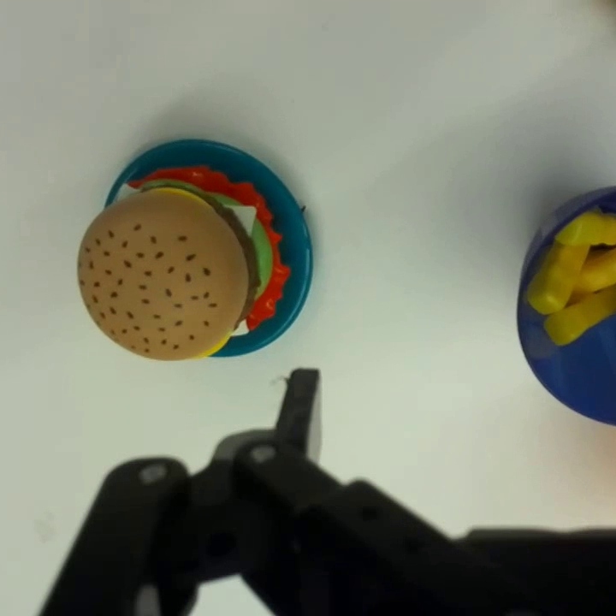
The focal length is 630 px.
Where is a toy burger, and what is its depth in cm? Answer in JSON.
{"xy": [193, 275], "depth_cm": 22.5}
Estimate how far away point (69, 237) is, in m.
0.300
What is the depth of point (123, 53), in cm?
26.8
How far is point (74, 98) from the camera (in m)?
0.278
